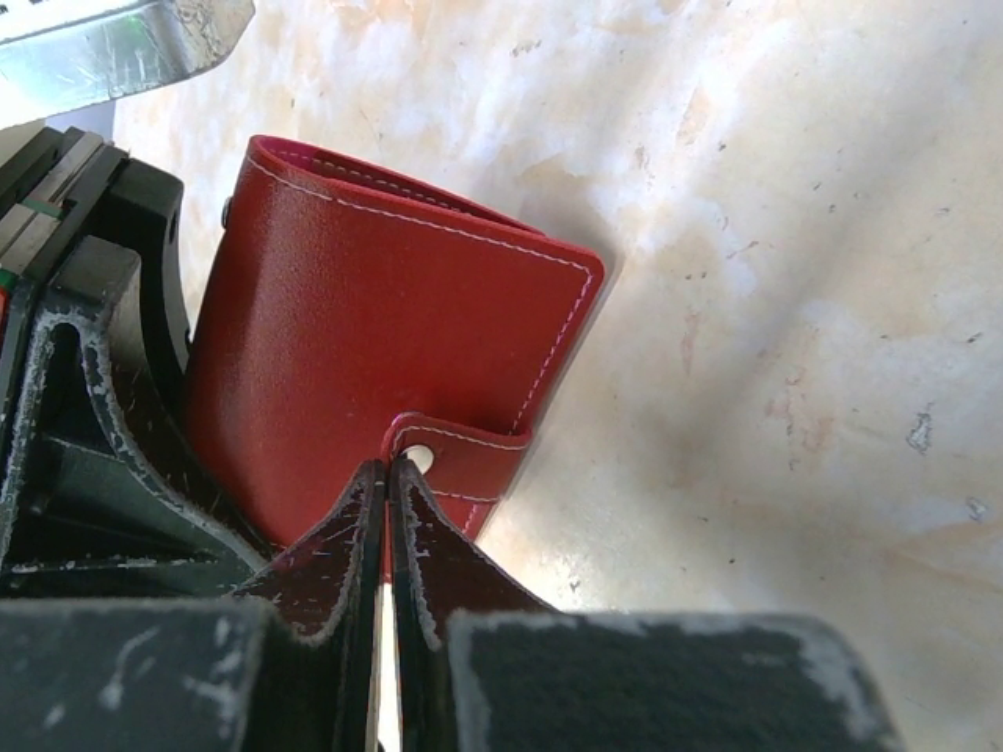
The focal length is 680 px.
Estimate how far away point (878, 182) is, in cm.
9.9
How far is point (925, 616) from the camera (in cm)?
9.6
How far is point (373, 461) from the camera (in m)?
0.142
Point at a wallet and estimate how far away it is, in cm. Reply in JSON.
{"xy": [395, 306], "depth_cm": 13.4}
